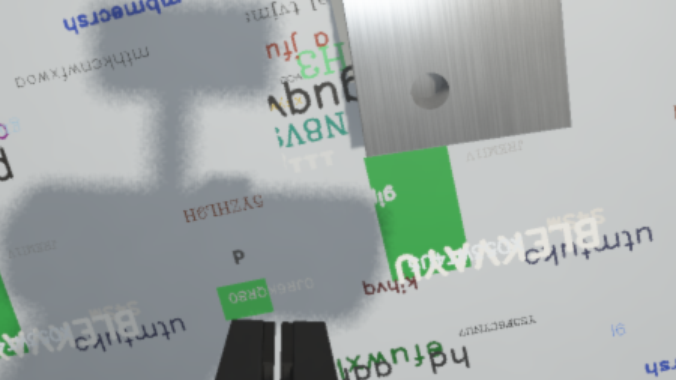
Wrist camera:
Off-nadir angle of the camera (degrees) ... 20
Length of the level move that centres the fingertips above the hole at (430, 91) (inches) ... 2
